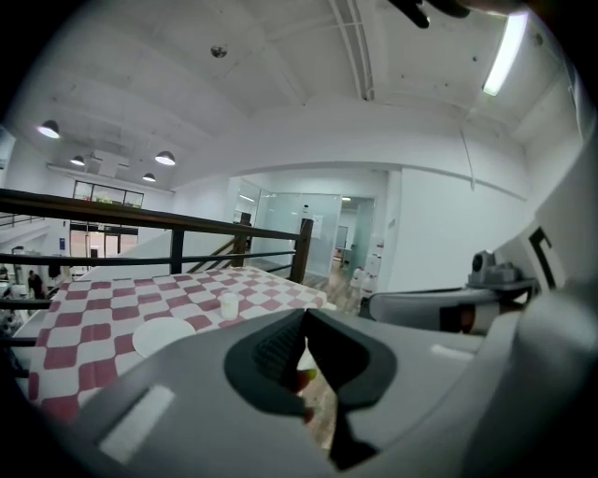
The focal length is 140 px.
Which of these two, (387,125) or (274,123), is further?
(274,123)

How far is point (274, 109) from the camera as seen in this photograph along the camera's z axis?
234.8 centimetres

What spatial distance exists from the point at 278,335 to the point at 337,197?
3947mm

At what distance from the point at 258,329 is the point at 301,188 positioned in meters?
4.255

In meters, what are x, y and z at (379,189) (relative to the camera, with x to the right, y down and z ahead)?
(1.935, -1.223, 3.152)

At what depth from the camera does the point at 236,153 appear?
270.4cm

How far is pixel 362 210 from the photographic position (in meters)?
3.417

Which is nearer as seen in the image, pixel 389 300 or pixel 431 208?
pixel 389 300

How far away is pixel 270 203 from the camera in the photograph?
4.579 m

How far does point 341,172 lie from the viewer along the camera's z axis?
351.0cm

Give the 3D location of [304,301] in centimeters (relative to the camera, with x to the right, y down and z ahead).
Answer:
(0.9, 27.3, 58.6)

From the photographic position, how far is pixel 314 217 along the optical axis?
12.954 feet

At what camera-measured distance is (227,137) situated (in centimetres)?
290.6

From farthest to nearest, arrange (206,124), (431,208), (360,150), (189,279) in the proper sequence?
(206,124) > (360,150) > (431,208) > (189,279)

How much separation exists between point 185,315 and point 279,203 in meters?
4.361

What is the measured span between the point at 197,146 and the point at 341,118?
4.138 meters

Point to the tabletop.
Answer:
(90, 327)

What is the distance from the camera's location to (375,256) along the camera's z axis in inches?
103.80
